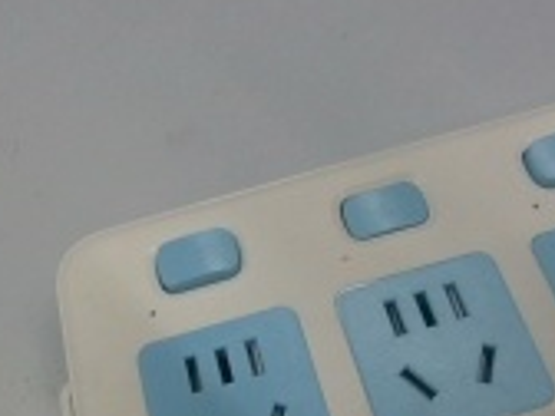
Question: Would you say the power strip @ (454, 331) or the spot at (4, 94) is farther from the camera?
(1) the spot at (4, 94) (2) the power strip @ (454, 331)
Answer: (1) the spot at (4, 94)

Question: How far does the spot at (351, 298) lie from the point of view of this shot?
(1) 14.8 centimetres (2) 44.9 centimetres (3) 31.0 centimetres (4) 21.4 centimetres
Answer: (1) 14.8 centimetres

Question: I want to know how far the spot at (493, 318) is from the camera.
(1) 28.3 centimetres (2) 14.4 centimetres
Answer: (2) 14.4 centimetres

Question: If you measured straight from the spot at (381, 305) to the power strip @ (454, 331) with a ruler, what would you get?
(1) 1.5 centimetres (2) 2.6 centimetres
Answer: (1) 1.5 centimetres

